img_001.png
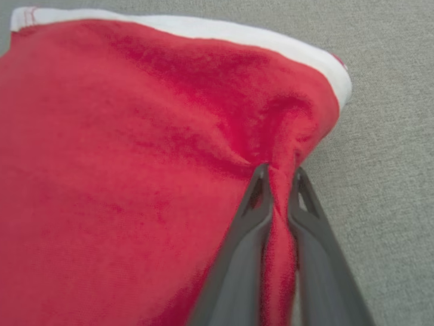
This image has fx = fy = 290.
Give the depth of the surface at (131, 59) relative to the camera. The range from the camera to the surface at (131, 59) is 12.5 cm.
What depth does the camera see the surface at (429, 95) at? The surface at (429, 95) has a depth from the camera of 15.0 cm.
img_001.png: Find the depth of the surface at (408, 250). The surface at (408, 250) lies at roughly 11.2 cm from the camera.
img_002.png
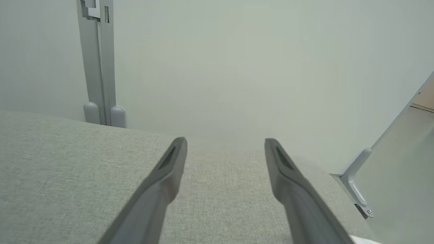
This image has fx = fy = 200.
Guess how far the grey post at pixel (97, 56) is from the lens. Looking through the camera, the grey post at pixel (97, 56) is about 50.5 cm away.
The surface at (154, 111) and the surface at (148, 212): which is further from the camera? Of the surface at (154, 111) and the surface at (148, 212), the one farther from the camera is the surface at (154, 111).
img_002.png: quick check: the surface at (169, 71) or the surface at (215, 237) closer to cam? From the camera's viewpoint, the closer of the surface at (169, 71) and the surface at (215, 237) is the surface at (215, 237).
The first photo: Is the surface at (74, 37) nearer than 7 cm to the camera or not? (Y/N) N
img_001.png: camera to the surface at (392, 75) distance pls The surface at (392, 75) has a depth from the camera of 16.2 cm.
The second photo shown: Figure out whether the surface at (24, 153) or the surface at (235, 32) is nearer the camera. Of the surface at (235, 32) and the surface at (24, 153), nearest the camera position is the surface at (24, 153).
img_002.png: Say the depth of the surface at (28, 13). The distance from the camera to the surface at (28, 13) is 44.0 cm.
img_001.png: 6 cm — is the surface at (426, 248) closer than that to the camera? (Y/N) N
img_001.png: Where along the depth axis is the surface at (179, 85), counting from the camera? The estimated depth of the surface at (179, 85) from the camera is 12.0 cm.
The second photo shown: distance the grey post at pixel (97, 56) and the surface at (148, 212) A string stretched from the grey post at pixel (97, 56) to the surface at (148, 212) would measure 55.8 cm.
